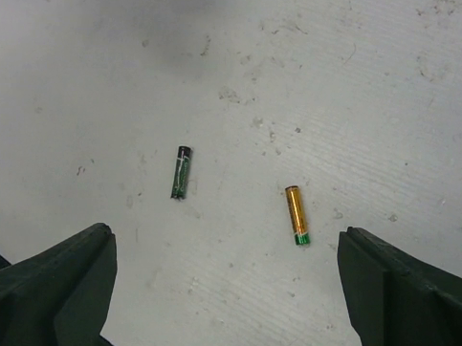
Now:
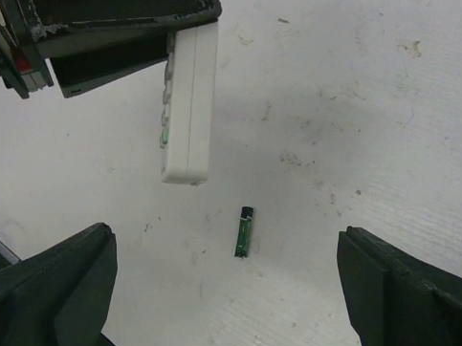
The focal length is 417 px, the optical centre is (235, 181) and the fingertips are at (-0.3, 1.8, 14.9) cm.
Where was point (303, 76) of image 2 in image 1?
[244, 8]
